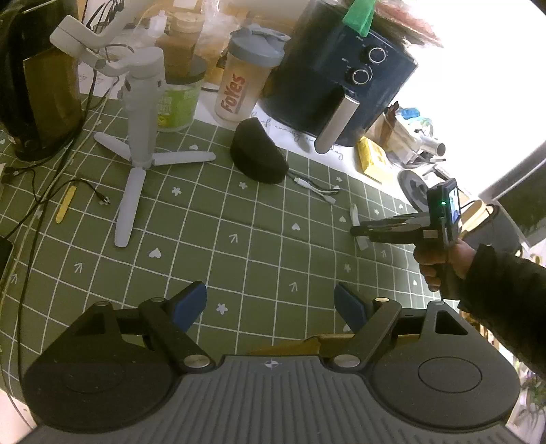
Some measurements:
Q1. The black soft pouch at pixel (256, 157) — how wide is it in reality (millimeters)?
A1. 74 mm

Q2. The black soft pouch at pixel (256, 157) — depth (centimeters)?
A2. 38.6 cm

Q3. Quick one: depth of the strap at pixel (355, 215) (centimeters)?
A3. 47.2 cm

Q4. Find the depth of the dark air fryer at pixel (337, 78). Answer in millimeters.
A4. 397 mm

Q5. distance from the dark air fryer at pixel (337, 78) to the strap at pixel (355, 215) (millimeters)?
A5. 265 mm

